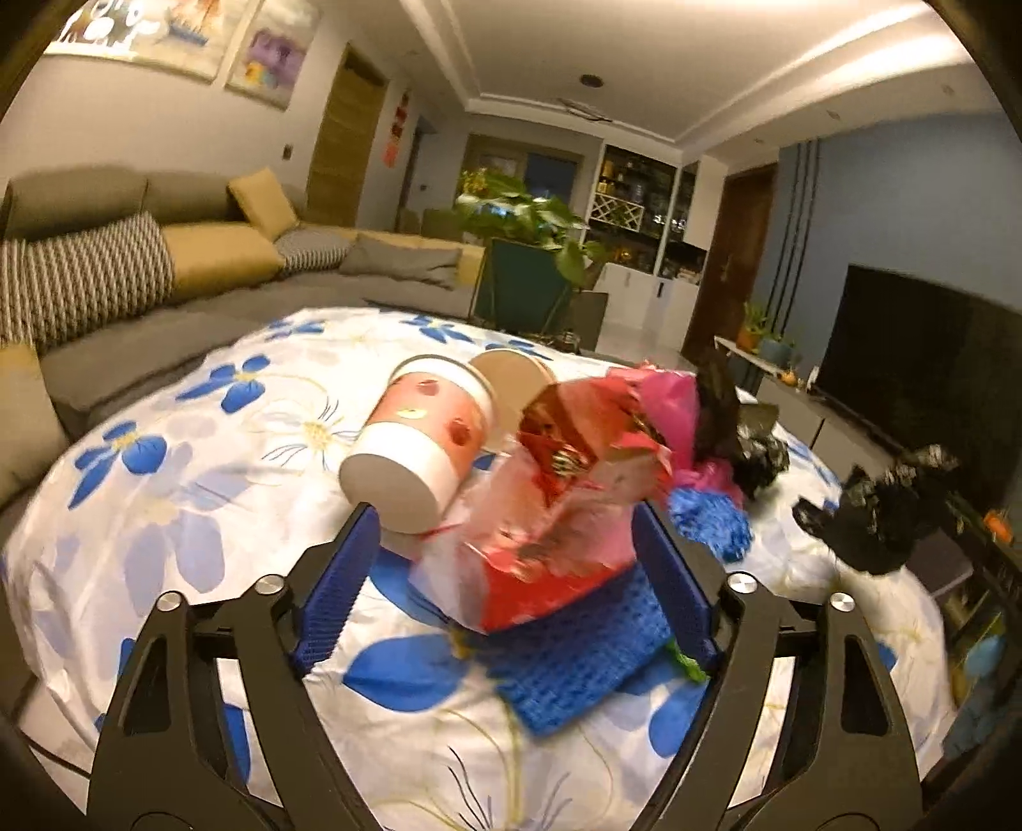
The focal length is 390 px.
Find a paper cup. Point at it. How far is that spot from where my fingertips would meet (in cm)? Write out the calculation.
Where the fingertips would meet: pixel (506, 511), depth ≈ 13.1 cm
Paper cup: pixel (409, 459), depth ≈ 15.8 cm
Forward = object depth − fingertip depth = 15.8 − 13.1 = 2.7 cm
Right of the fingertips ≈ -4.1 cm
Down from the fingertips ≈ -1.4 cm
Distance = √(forward² + right² + down²) = √(2.7² + (-4.1)² + (-1.4)²) = 5.1 cm
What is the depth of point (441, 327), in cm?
51.4
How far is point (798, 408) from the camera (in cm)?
168.2
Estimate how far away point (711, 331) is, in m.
3.584
